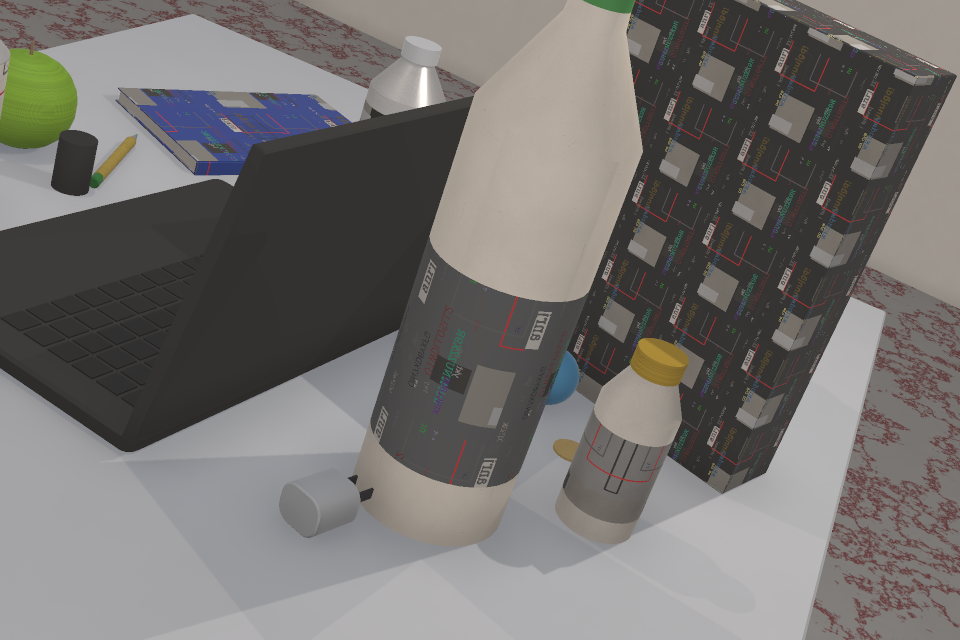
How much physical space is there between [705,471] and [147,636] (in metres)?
0.405

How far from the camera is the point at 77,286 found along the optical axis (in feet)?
2.741

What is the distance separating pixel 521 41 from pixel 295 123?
3.368 metres

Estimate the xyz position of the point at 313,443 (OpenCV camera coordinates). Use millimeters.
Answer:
(-96, 71, 786)

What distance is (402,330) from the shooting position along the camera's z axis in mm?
716

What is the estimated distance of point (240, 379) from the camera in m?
0.773

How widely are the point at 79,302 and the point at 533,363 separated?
0.297m

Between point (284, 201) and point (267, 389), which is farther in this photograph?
point (267, 389)

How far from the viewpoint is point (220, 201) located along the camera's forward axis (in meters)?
1.006

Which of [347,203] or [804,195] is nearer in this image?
[347,203]

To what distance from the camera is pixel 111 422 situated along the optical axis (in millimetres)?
722

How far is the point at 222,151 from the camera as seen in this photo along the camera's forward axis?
1090 millimetres

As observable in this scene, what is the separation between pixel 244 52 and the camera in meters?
1.360

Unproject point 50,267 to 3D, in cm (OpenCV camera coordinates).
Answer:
(-26.7, -3.3, 84.6)

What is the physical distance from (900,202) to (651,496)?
3.454 meters

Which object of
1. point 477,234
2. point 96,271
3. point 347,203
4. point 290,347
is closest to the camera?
point 477,234

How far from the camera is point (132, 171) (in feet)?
3.393
